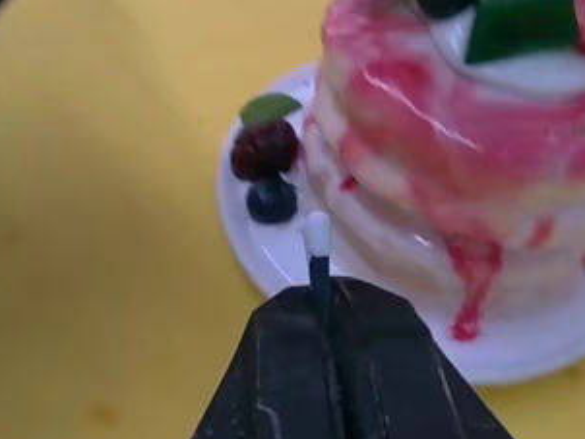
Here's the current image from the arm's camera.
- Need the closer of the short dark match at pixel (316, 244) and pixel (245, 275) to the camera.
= short dark match at pixel (316, 244)
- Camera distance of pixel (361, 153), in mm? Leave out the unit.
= 175
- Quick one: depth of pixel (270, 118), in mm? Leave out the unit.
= 210
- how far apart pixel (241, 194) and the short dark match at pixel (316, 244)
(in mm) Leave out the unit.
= 100
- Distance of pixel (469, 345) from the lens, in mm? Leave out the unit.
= 189
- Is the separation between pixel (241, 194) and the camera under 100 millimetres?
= no
